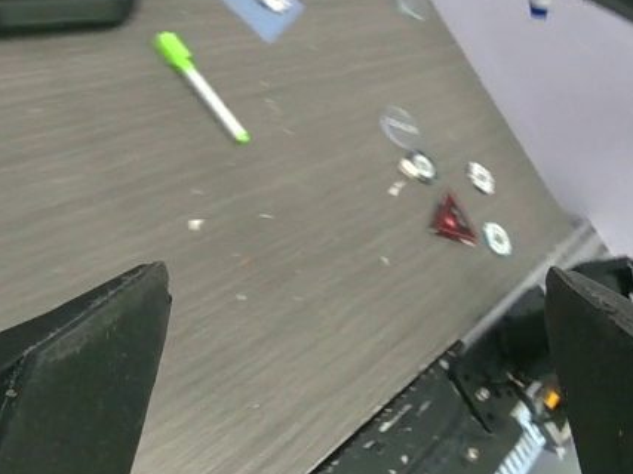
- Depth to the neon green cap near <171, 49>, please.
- 51.4 cm
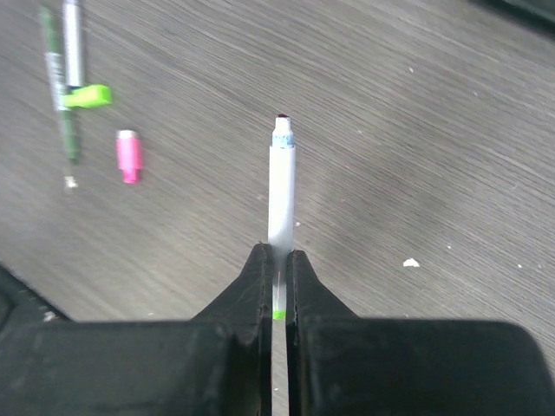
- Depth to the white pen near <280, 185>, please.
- 13.2 cm
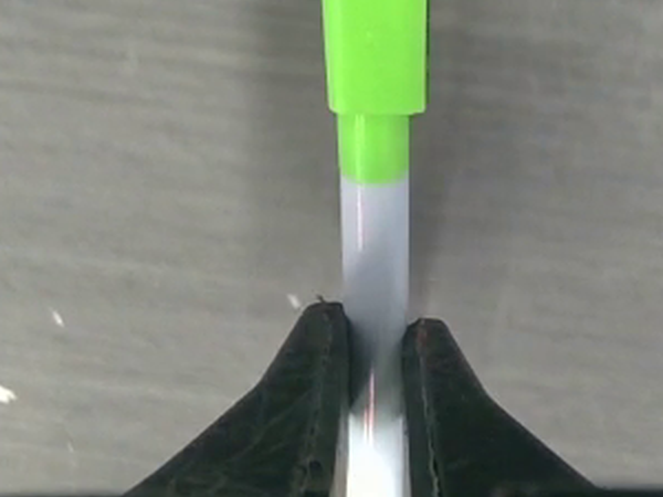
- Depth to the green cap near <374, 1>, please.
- 10.4 cm
